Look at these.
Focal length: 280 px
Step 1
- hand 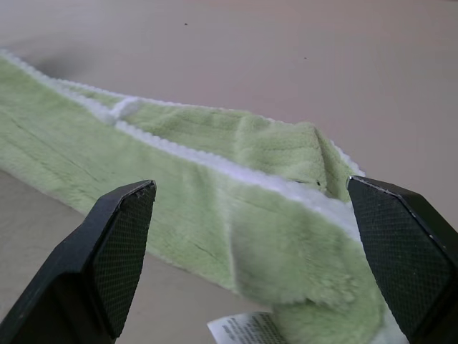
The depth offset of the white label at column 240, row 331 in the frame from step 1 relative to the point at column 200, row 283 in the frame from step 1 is -3 cm.
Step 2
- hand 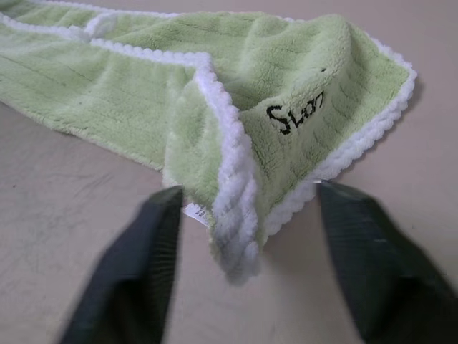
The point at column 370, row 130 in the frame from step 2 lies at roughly 16 cm from the camera.
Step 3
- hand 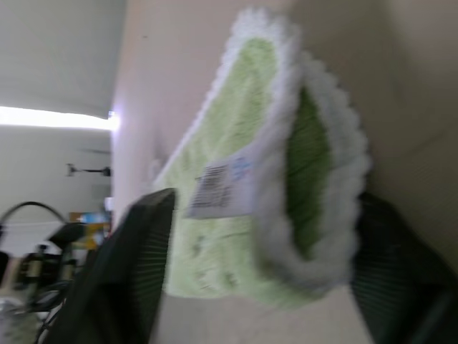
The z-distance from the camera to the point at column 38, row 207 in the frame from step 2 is 17 cm.
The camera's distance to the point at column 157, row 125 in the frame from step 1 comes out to 23 cm.
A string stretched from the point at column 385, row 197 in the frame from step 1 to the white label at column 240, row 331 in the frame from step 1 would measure 9 cm.
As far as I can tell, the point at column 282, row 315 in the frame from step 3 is 12 cm from the camera.
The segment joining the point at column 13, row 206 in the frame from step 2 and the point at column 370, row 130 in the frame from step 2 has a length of 22 cm.
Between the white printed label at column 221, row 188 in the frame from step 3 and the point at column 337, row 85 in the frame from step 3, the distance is 5 cm.
